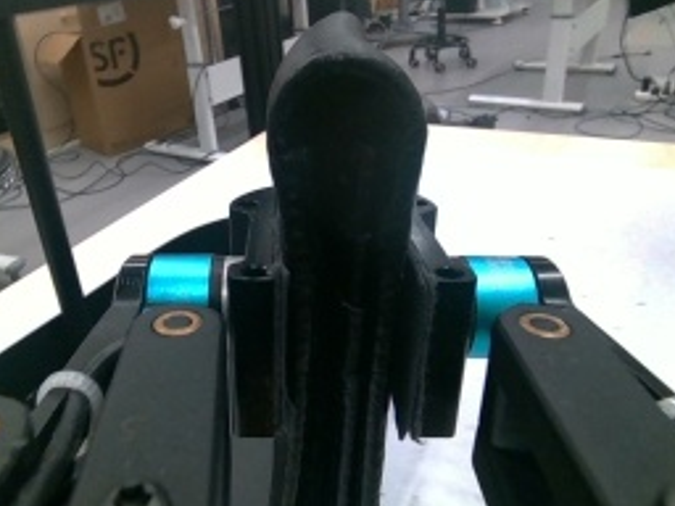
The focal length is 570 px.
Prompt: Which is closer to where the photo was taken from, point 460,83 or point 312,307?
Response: point 312,307

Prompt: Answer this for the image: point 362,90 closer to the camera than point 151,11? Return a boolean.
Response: True

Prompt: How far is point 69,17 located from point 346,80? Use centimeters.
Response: 271.5

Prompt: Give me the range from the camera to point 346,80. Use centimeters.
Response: 7.1

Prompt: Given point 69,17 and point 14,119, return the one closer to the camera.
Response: point 14,119

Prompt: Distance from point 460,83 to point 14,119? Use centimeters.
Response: 307.0

